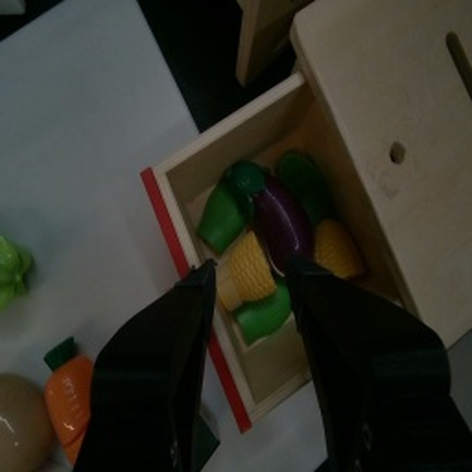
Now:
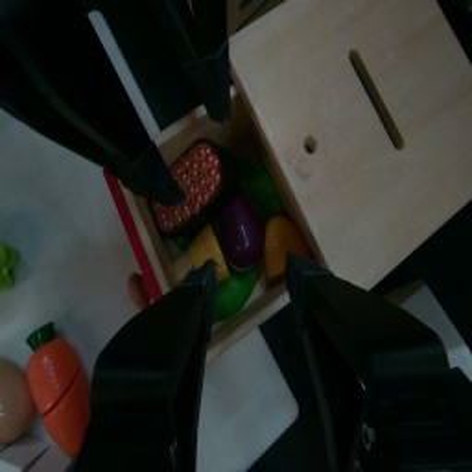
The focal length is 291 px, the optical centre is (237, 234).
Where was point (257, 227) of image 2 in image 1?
[308, 237]
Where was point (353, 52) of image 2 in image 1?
[451, 36]
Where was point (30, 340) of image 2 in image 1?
[49, 359]
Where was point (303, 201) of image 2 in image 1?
[388, 225]
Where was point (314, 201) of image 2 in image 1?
[401, 225]
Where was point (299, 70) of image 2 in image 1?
[385, 57]
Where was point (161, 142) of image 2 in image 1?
[211, 141]
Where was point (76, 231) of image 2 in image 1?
[97, 231]
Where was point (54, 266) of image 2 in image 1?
[72, 270]
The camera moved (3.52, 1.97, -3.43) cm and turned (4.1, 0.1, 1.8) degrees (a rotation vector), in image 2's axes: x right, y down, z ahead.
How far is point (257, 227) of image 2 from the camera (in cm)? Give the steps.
Same point in image 1: (308, 237)
Lens distortion: small
Without the rotation = (308, 237) rotated by (-4.1, -0.1, -1.8) degrees = (308, 256)
Shift in x = 308 - 257 = 51 px
Pixels from centre = 308 - 237 = 71 px
Depth = (focal length × move right - pixels from centre × move ahead) / shift = (291 × 3.52 - 71 × (-3.43)) / 51 = (1024.32 - (-243.53)) / 51 = 1267.85 / 51 = 24.9 cm
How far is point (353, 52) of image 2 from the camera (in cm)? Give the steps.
Same point in image 1: (451, 36)
Lens distortion: small, but non-square pixels can throw off triangulation
Depth ≈ 20.0 cm
